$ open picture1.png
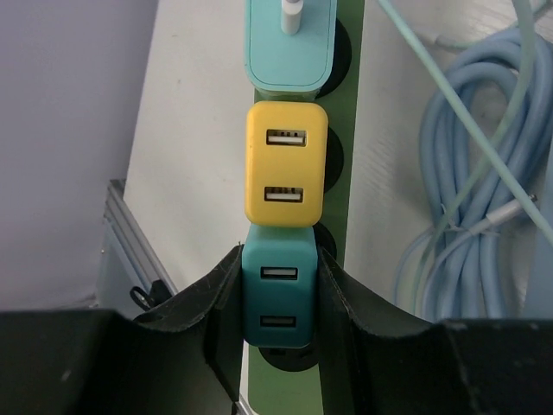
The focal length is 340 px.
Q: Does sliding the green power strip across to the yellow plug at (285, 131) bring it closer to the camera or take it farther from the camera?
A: Closer
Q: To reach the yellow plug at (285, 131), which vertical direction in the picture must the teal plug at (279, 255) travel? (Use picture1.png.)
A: Up
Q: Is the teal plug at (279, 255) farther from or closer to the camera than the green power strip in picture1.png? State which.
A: Closer
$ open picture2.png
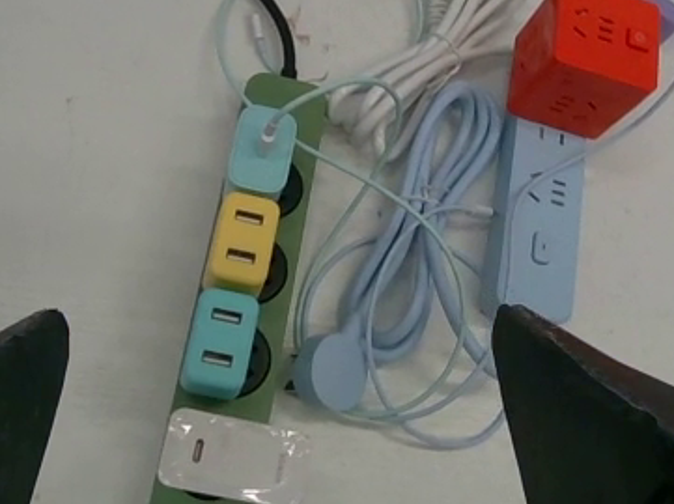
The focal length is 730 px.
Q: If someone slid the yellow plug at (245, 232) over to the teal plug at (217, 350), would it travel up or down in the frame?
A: Down
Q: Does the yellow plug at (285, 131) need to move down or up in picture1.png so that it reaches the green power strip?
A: Down
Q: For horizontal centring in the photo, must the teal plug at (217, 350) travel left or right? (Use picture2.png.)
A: Right
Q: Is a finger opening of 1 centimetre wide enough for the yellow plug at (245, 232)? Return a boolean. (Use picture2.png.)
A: False
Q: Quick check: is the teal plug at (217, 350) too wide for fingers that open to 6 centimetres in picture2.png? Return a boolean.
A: False
